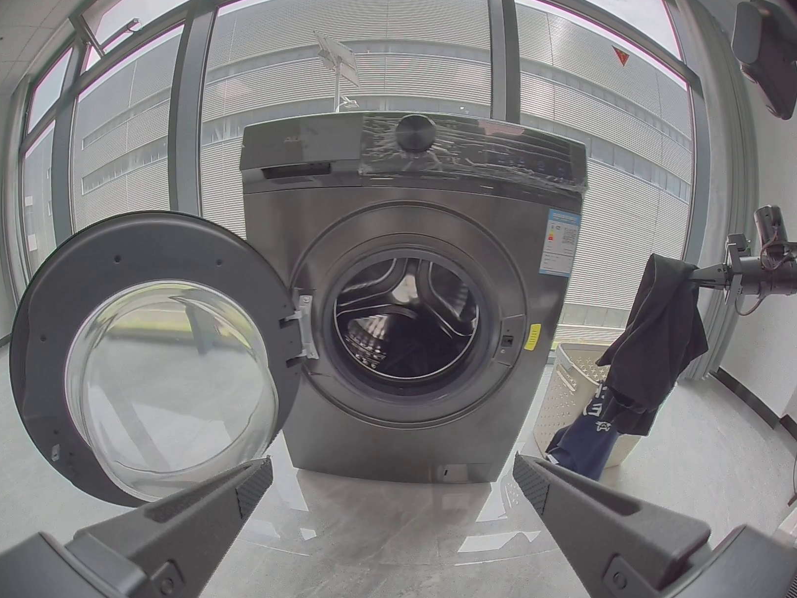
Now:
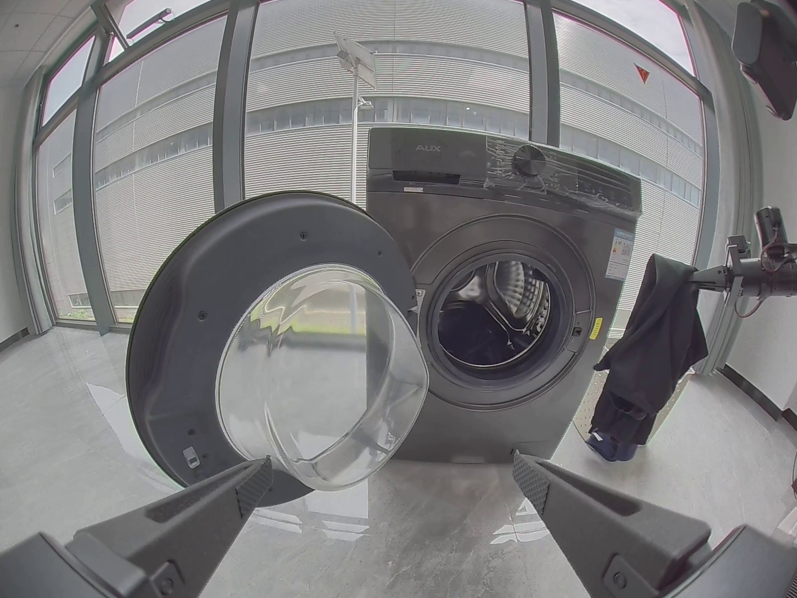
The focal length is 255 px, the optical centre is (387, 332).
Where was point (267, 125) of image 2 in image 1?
[222, 129]
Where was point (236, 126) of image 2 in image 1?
[191, 134]
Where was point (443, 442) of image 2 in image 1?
[365, 459]
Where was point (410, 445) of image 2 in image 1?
[331, 460]
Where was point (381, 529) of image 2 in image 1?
[293, 545]
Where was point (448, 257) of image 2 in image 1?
[332, 258]
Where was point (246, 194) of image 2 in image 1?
[202, 199]
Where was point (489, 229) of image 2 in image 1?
[376, 222]
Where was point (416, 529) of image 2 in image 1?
[328, 550]
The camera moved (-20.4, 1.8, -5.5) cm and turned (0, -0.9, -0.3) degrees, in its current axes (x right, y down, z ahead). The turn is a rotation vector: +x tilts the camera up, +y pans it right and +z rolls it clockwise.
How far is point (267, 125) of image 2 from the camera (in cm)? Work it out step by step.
Same point in image 1: (222, 129)
Lens distortion: too large to triangulate
Depth ≈ 99.5 cm
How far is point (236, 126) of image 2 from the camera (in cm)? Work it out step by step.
Same point in image 1: (191, 134)
Lens distortion: too large to triangulate
Depth ≈ 90.3 cm
